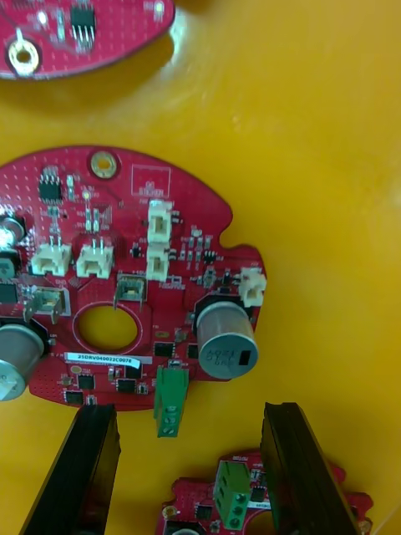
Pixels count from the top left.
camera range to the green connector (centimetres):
10.1
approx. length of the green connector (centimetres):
2.4
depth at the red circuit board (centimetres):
9.2
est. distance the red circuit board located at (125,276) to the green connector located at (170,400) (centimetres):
4.2
